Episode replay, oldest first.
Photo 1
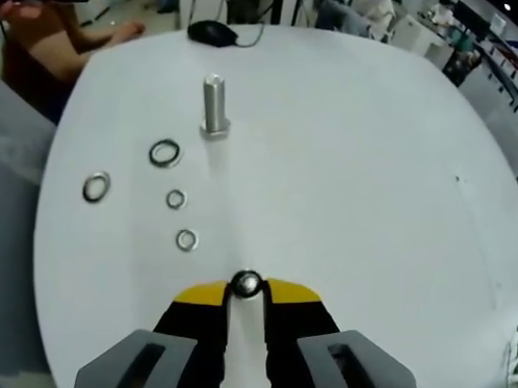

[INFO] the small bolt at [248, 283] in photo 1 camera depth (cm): 12.5
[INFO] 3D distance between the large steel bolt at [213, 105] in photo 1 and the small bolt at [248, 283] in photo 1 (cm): 15.3
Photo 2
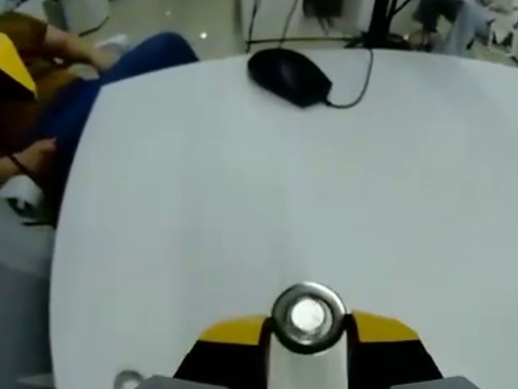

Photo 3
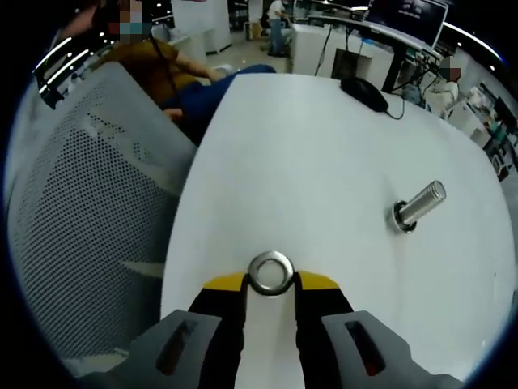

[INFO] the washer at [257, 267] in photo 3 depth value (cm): 12.4
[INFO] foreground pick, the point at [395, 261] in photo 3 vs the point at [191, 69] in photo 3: point at [395, 261] in photo 3
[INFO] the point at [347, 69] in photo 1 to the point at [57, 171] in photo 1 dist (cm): 49.8
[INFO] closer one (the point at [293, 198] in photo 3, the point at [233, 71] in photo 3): point at [293, 198] in photo 3
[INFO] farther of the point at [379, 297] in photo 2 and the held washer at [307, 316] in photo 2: point at [379, 297] in photo 2
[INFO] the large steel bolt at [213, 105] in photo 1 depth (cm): 18.8
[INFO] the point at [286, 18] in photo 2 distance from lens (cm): 163.7
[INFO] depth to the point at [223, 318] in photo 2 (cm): 18.6
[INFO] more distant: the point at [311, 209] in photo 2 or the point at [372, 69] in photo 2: point at [372, 69] in photo 2
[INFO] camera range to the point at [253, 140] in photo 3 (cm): 19.9
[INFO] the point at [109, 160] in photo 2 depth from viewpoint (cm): 27.5
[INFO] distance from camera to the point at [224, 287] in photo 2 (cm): 19.9
